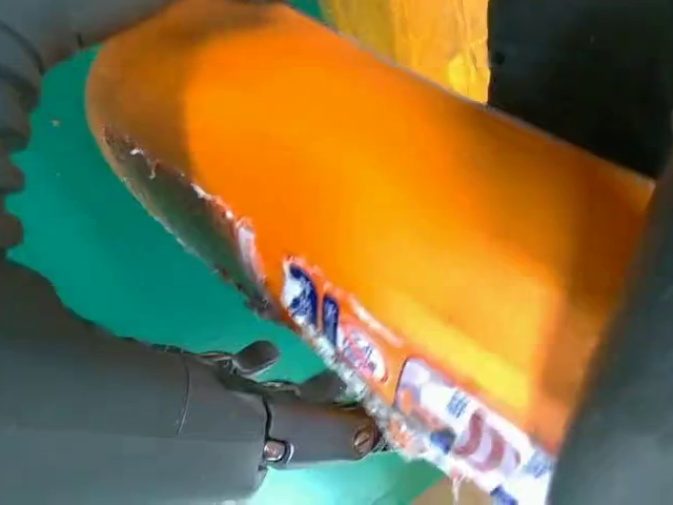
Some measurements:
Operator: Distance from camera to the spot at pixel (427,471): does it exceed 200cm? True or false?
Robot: False
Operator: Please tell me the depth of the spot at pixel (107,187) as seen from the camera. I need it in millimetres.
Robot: Around 232mm.
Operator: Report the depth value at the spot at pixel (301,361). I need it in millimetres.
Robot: It's roughly 387mm from the lens.
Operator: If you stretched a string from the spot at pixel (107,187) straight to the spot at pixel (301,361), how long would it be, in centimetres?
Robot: I'd say 21.8cm.
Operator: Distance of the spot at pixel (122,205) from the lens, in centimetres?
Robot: Its depth is about 24.1cm.
